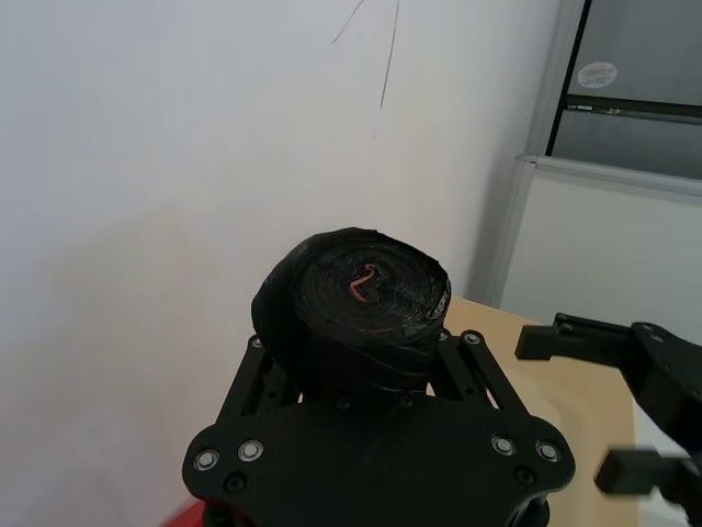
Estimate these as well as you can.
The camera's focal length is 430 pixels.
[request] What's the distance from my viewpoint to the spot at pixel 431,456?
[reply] About 11.0 centimetres.
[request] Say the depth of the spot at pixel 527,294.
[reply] About 97.8 centimetres.
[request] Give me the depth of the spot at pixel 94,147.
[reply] About 17.4 centimetres.
